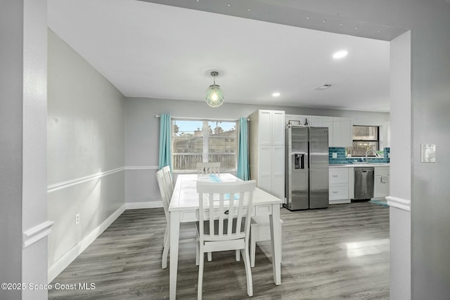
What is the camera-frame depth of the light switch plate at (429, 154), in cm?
125.9
